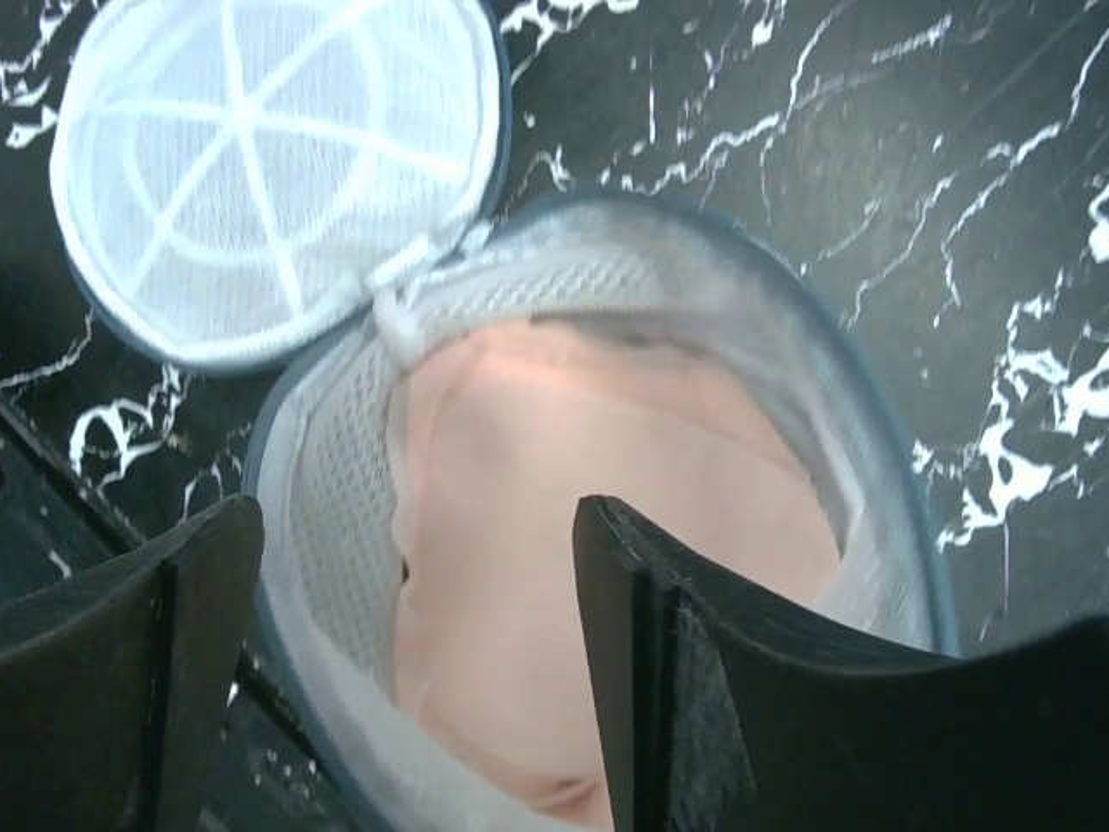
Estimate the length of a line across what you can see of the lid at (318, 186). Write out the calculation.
True span ≈ 15.3 cm
Edges: (51, 186), (492, 186)
Apparent span = 492 − 51 = 441 px
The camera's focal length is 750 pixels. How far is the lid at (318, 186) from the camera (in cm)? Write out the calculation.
Distance from the camera = focal length × true span / apparent span = 750 × 15.3 / 441 = 26.0 cm
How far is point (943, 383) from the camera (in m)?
0.253
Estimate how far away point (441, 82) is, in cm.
24.9
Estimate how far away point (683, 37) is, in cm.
25.2
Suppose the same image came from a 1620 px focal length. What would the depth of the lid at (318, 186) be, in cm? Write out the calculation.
Distance from the camera = focal length × true span / apparent span = 1620 × 15.3 / 441 = 56.2 cm
